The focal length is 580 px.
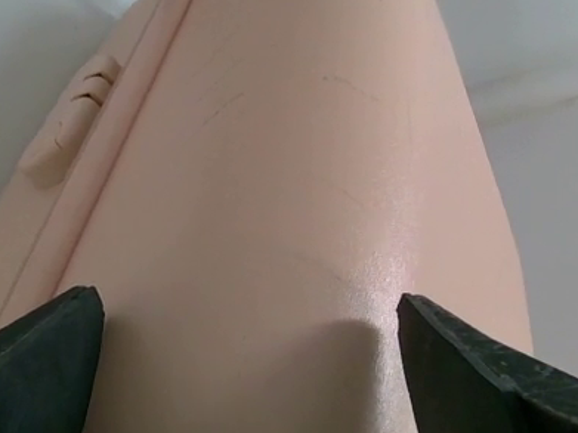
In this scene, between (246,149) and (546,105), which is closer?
(246,149)

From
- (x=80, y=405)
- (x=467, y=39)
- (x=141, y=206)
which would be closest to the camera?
(x=80, y=405)

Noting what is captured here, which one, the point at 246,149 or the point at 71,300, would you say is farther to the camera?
the point at 246,149

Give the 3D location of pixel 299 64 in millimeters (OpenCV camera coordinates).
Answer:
(3, -50, 192)

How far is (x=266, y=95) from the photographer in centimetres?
18.3

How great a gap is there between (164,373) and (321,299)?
4.1cm

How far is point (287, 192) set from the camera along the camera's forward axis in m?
0.157

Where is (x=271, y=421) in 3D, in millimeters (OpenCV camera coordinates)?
(-4, 45, 124)

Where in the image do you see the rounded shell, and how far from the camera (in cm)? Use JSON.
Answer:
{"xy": [286, 175], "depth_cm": 16.1}

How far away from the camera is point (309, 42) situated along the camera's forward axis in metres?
0.200

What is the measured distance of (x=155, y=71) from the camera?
0.222 metres

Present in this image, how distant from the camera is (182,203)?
0.522 feet

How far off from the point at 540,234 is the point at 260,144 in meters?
0.713

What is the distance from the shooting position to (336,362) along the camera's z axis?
0.439ft

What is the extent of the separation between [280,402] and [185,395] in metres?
0.021

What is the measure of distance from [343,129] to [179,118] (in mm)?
53

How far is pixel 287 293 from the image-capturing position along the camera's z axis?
0.456 feet

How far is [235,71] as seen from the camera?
194 millimetres
